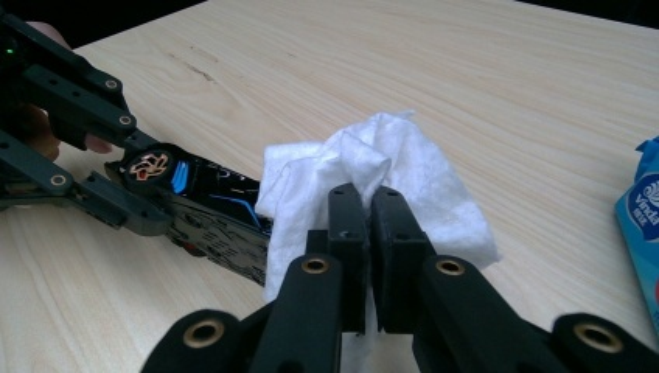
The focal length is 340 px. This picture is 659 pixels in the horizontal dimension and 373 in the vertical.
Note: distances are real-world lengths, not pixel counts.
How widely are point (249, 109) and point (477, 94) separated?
0.626 feet

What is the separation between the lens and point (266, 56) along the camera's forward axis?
1.146 ft

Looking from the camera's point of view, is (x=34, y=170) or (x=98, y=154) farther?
(x=98, y=154)

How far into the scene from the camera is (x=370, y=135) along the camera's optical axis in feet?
0.375

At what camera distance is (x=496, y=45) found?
330 mm

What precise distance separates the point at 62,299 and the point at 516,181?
0.271m

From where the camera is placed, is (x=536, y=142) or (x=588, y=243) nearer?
(x=588, y=243)

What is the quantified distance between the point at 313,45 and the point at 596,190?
0.282 meters

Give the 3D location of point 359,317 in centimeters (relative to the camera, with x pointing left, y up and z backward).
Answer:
(-0.7, -2.9, -7.5)

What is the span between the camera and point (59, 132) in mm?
189

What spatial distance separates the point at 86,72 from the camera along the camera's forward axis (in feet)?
0.557

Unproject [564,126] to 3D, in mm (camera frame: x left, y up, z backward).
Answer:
(-171, 43, -243)

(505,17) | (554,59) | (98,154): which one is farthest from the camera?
(505,17)

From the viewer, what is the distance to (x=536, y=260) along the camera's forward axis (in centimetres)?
17.5

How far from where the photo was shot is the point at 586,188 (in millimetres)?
203

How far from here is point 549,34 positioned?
1.110ft

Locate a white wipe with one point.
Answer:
(381, 176)

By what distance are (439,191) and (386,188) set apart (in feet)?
0.074
